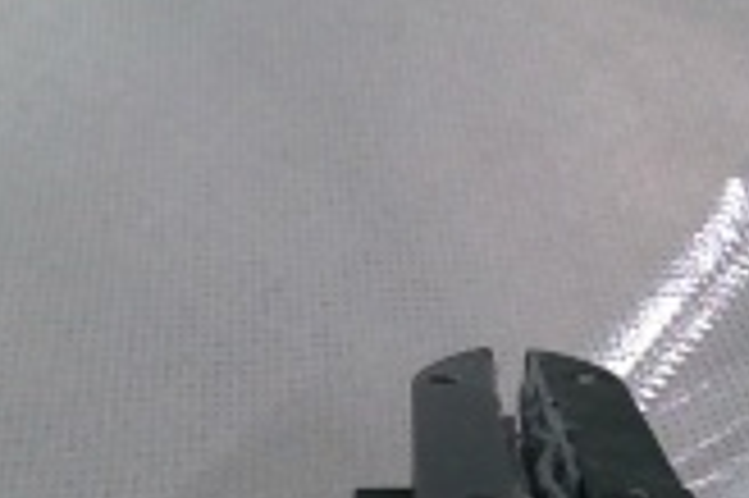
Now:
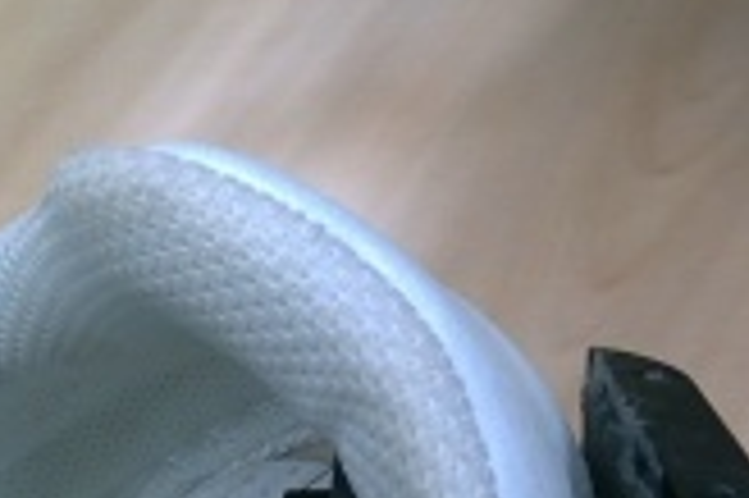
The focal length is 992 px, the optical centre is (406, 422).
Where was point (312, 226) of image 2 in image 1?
out of view
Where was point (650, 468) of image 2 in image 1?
on the gripper
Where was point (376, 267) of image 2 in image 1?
out of view
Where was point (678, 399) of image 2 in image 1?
on the gripper
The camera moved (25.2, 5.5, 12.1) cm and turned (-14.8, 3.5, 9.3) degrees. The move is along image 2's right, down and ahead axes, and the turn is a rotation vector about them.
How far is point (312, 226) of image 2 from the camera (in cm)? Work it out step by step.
Same point in image 1: out of view, so can't triangulate
Depth by eye ≈ 8.3 cm
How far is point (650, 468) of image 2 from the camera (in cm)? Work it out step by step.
Same point in image 1: it moves with the camera, so can't triangulate
Depth by eye ≈ 8.4 cm
